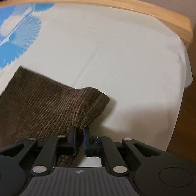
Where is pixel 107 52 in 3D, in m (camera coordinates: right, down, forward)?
(0.022, -0.091, 0.268)

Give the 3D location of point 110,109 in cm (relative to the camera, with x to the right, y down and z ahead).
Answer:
(2.0, 1.8, 21.8)

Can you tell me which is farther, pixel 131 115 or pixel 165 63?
pixel 165 63

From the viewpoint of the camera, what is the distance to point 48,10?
1.249 feet

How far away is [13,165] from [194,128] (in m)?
0.891

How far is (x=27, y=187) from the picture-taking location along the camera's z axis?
0.134 ft

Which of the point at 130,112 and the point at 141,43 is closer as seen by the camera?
the point at 130,112

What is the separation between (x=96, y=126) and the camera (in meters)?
0.208

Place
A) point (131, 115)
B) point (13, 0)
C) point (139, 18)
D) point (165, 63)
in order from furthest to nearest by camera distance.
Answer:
point (13, 0) → point (139, 18) → point (165, 63) → point (131, 115)

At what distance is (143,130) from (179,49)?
0.652 ft

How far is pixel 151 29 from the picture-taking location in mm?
282

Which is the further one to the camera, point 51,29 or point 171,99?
point 51,29

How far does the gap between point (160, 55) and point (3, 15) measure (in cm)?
67.1

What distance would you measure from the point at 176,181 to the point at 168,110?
7.06 inches

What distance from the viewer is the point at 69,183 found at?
0.048m

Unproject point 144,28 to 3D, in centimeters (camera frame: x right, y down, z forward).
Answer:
(11.5, -16.3, 28.7)

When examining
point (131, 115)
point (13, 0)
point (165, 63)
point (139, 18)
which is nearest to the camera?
point (131, 115)

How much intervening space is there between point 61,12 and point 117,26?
196mm

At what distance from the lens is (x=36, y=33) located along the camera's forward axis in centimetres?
33.3

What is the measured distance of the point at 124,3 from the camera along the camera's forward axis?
328mm

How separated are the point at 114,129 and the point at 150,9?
33.4cm

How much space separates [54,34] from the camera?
0.317 m

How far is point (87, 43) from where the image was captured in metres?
0.286
